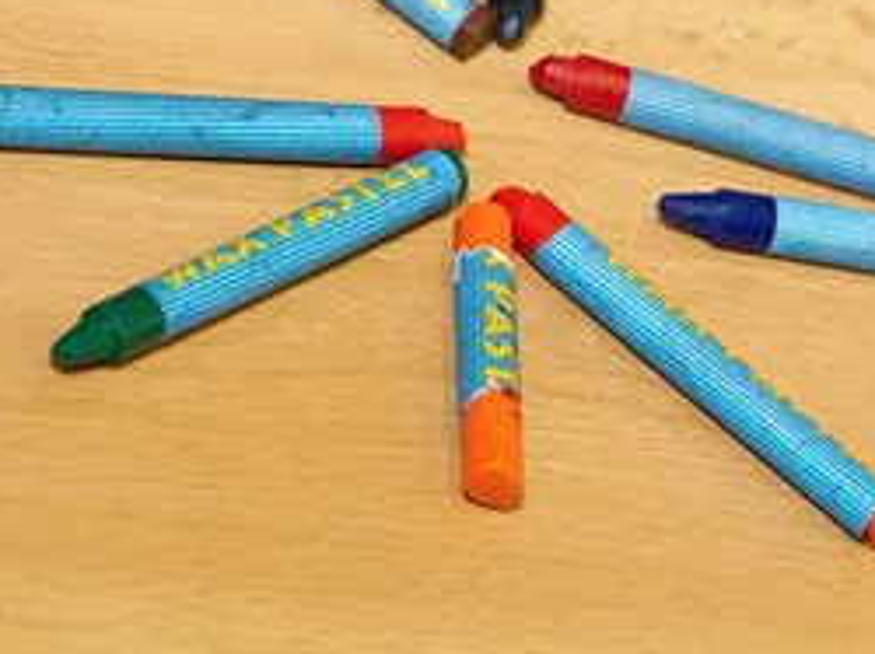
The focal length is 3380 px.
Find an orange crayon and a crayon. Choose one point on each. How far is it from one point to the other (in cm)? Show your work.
Orange crayon: pixel (488, 358), depth ≈ 43.9 cm
Crayon: pixel (194, 127), depth ≈ 45.3 cm
Difference in the image plane ≈ 5.0 cm
Depth difference = 45.3 − 43.9 = 1.4 cm
Straight-line distance = √(difference in the image plane² + depth difference²) = √(5.0² + 1.4²) = 5.2 cm
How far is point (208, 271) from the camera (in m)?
0.437
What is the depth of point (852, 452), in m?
0.450
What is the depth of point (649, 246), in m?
0.465
